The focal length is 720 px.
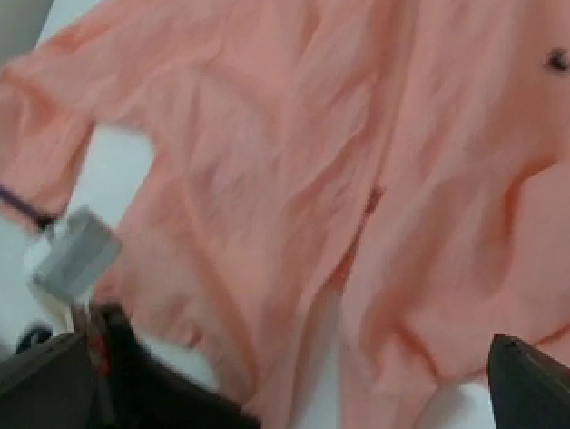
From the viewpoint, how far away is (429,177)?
372 mm

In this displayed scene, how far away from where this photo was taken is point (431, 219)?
0.362 metres

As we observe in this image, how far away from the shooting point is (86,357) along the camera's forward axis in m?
0.148

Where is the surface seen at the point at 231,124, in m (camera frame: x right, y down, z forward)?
(-0.037, -0.063, 0.509)

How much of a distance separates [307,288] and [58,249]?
0.516 ft

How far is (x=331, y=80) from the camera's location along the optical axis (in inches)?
18.20

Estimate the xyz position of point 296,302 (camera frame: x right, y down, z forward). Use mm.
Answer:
(8, 56, 446)

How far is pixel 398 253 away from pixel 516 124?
0.096 meters

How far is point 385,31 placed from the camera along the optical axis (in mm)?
465

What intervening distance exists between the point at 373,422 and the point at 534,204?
0.468ft

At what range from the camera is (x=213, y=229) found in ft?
1.706

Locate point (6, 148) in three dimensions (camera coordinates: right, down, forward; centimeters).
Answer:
(-27.3, -6.4, 71.6)

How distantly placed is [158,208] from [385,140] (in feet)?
0.635

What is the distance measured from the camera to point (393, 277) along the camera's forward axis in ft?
1.213

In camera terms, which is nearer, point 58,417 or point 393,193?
point 58,417

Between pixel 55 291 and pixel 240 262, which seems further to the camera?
pixel 240 262

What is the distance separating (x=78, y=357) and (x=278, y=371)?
313mm

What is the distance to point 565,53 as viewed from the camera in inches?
15.20

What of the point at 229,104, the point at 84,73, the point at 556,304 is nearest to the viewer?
the point at 556,304

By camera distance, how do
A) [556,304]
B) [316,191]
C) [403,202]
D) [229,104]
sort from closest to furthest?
[556,304]
[403,202]
[316,191]
[229,104]

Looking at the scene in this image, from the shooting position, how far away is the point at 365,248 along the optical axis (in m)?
0.389

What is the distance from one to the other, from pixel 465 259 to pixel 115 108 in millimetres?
382

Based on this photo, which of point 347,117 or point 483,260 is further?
point 347,117
